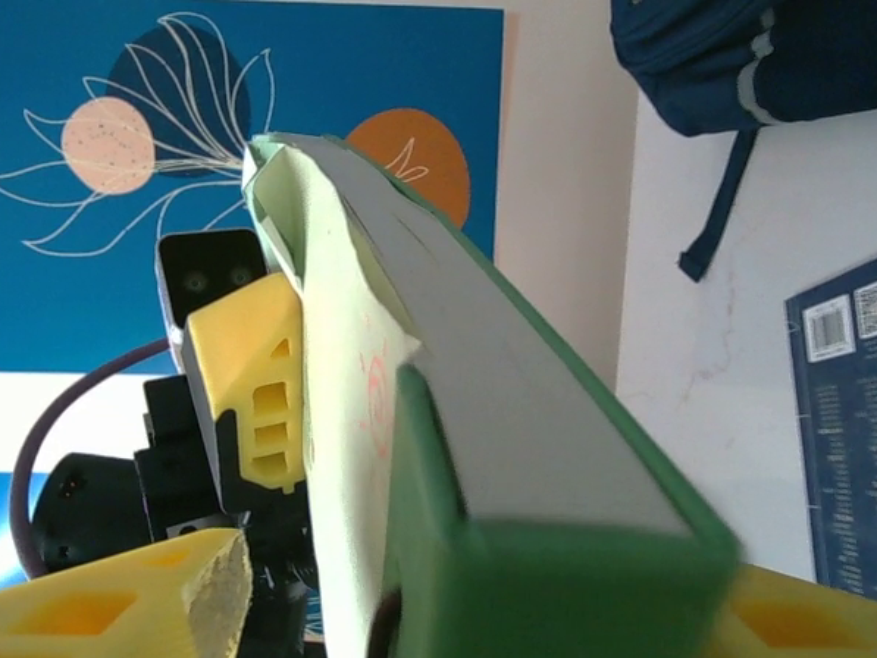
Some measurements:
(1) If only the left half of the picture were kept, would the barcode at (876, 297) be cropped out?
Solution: yes
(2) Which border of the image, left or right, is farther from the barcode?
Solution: left
